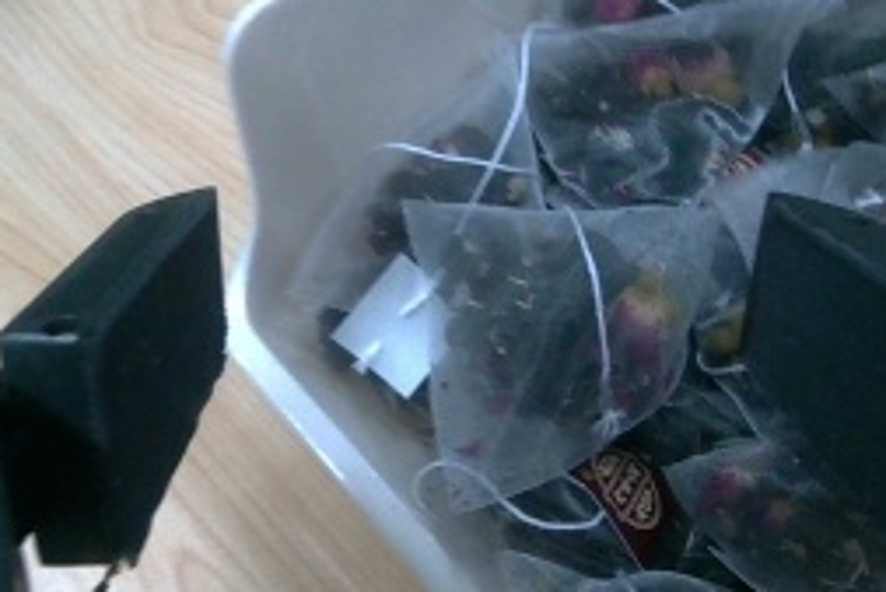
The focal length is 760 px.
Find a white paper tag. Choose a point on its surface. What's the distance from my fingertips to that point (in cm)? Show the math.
Where the fingertips would meet: at (468, 250), depth ≈ 11.2 cm
White paper tag: at (390, 327), depth ≈ 13.9 cm
Ahead = object depth − fingertip depth = 13.9 − 11.2 = 2.7 cm
Right of the fingertips ≈ -1.2 cm
Down from the fingertips ≈ 1.6 cm
Distance = √(ahead² + right² + down²) = √(2.7² + (-1.2)² + 1.6²) = 3.4 cm
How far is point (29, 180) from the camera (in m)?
0.25
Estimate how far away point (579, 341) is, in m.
0.12
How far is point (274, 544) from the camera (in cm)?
17.7
